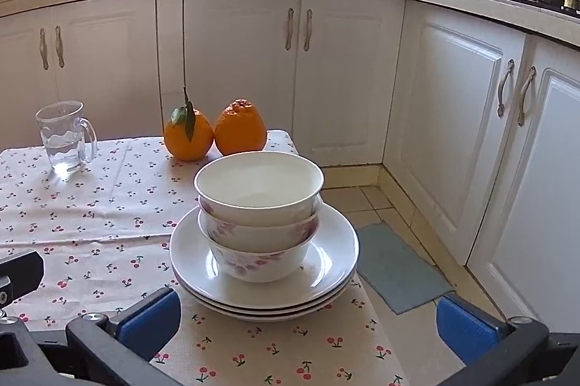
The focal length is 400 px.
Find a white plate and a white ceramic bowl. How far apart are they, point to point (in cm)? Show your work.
White plate: pixel (330, 259), depth ≈ 39.4 cm
White ceramic bowl: pixel (250, 188), depth ≈ 37.3 cm
Gap across the image ≈ 10.3 cm
Depth gap = 39.4 − 37.3 = 2.1 cm
Distance = √(gap across the image² + depth gap²) = √(10.3² + 2.1²) = 10.5 cm
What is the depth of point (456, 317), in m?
0.11
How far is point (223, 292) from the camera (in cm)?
34.4
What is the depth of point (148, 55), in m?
1.18
